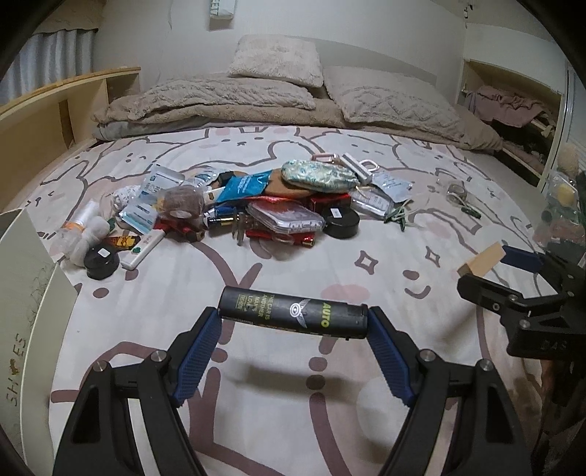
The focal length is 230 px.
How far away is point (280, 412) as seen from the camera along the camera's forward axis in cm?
12.5

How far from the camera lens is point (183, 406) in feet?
0.388

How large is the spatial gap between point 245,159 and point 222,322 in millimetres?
354

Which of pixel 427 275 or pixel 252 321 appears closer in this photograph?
pixel 252 321

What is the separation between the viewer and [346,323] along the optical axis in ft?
0.342

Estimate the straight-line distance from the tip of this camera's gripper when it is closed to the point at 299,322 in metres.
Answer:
0.025

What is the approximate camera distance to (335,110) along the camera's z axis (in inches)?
27.33

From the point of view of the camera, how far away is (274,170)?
0.337 meters

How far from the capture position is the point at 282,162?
1.370ft

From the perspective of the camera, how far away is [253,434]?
0.111m

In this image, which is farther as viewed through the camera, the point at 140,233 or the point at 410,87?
the point at 410,87

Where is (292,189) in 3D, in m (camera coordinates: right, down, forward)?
(0.002, -0.081, 0.285)

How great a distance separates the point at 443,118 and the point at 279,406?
1146 mm

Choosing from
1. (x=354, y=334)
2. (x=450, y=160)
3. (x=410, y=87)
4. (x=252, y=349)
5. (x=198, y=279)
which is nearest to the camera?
(x=354, y=334)

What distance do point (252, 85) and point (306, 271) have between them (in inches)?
29.70

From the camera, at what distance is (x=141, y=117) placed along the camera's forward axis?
544 millimetres

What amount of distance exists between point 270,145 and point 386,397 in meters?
0.526

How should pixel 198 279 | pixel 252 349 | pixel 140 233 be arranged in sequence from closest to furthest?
1. pixel 252 349
2. pixel 198 279
3. pixel 140 233

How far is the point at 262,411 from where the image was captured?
0.407 ft

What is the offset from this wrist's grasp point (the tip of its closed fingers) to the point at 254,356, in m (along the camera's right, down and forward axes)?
(-0.027, 0.045, 0.025)

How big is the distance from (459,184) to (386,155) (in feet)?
0.712

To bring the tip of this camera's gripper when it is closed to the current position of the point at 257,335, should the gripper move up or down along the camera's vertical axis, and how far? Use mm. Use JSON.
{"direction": "down", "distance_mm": 33}

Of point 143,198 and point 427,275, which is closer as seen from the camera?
point 427,275

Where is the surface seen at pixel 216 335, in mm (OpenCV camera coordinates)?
(-38, 43, 104)

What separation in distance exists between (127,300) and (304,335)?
0.573 ft

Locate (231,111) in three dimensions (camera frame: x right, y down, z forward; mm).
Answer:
(-196, -463, 622)

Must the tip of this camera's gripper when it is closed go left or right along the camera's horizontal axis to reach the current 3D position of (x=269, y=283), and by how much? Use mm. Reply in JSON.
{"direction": "left", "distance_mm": 20}
